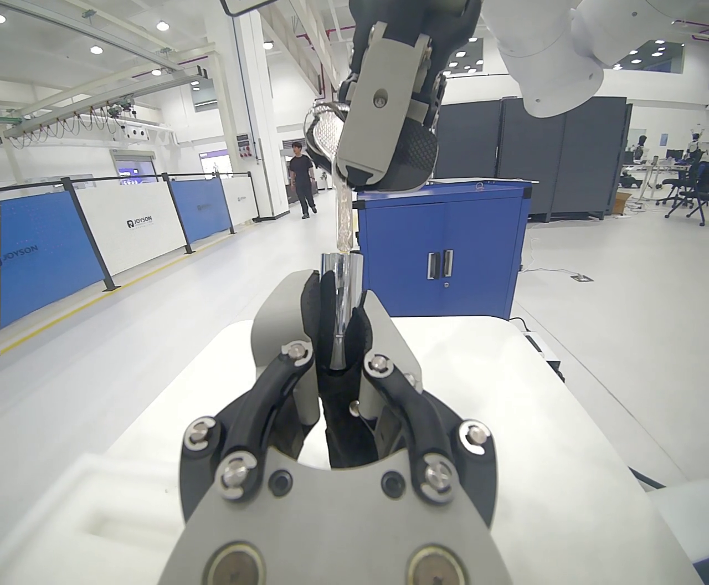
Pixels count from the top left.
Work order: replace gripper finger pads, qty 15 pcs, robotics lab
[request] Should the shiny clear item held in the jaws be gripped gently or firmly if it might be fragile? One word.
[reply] Gently
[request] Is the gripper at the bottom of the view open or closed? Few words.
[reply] Nearly closed, holding something
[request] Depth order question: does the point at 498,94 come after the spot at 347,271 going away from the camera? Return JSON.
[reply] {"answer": true}
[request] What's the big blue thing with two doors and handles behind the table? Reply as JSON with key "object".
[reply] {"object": "cabinet"}
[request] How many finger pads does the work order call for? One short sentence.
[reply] It calls for 15 pcs.
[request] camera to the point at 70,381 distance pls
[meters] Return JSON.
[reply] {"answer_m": 1.4}
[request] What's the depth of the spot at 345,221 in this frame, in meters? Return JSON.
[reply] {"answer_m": 0.1}
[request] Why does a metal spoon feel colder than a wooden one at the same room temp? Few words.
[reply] Metal conducts heat away faster
